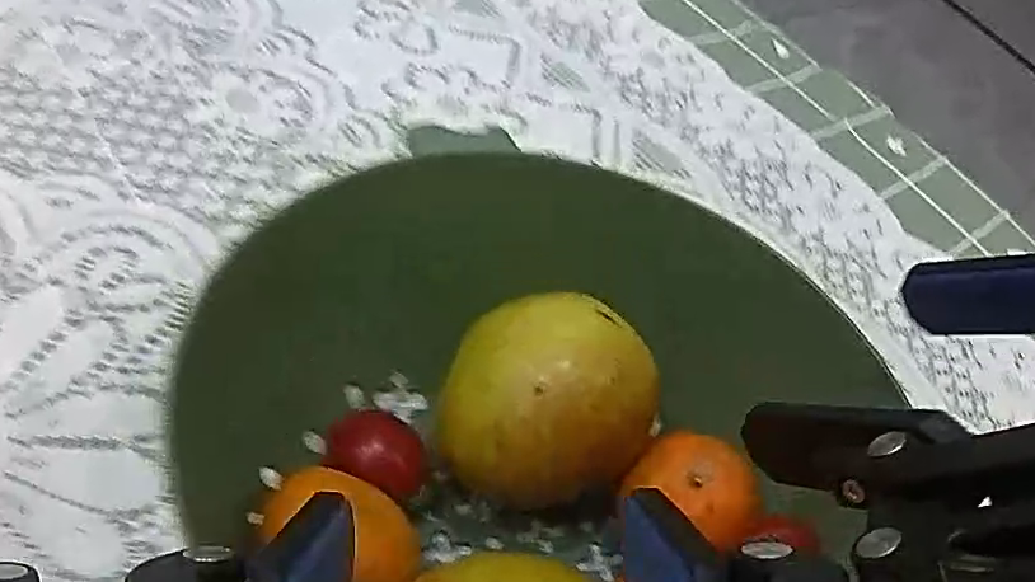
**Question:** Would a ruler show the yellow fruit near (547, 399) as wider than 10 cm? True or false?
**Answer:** false

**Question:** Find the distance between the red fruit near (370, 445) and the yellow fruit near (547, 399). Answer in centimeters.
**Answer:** 5.2 cm

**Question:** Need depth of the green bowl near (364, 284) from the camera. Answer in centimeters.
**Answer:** 27.6 cm

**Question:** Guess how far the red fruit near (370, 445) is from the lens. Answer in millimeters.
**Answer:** 267 mm

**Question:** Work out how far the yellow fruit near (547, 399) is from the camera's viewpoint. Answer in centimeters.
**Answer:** 25.8 cm

